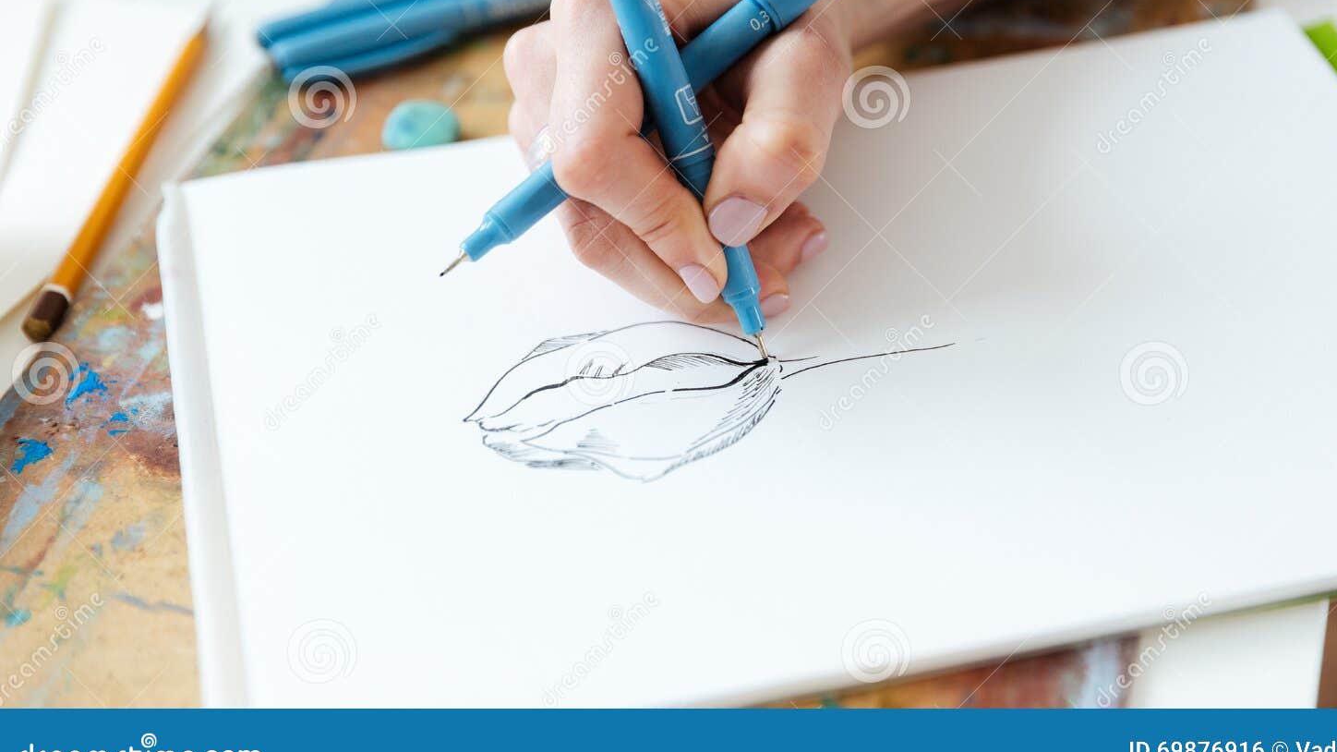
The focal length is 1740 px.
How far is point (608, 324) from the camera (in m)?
0.403
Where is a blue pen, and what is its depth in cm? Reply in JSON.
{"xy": [753, 13], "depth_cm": 39.8}
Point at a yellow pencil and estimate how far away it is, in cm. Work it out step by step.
Position in the image: (110, 200)
Edges: (33, 338), (207, 22)
Apparent span = √((207 − 33)² + (338 − 22)²) = 361 px
Physical span ≈ 8.9 cm
Depth = focal length × physical span / apparent span = 1740 × 8.9 / 361 = 42.9 cm
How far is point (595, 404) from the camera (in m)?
0.382
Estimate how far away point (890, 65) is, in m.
0.468
